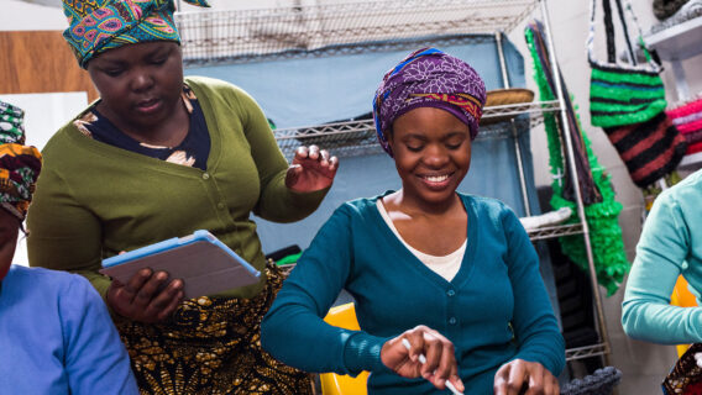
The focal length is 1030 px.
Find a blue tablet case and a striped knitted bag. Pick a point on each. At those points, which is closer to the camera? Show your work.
Blue tablet case: at (187, 264), depth ≈ 167.8 cm
Striped knitted bag: at (649, 148), depth ≈ 285.0 cm
Compare the depths: 167.8 < 285.0
Closer to the camera: blue tablet case
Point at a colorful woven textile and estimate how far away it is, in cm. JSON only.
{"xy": [600, 177], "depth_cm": 304.3}
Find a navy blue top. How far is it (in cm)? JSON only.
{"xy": [174, 154], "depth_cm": 187.5}
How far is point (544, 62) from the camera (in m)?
3.089
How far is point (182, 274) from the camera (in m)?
1.708
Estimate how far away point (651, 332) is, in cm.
183.4
